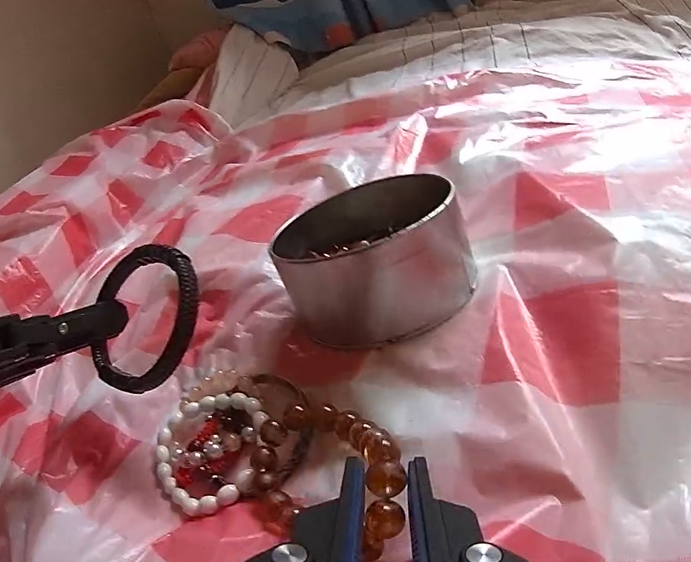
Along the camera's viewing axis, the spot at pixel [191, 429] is 20 cm out.
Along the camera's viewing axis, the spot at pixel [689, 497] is 9 cm out.
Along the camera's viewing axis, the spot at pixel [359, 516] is 9 cm out.
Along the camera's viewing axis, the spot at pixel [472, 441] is 14 cm out.
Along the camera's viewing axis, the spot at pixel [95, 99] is 94 cm out.
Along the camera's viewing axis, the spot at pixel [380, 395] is 17 cm out.
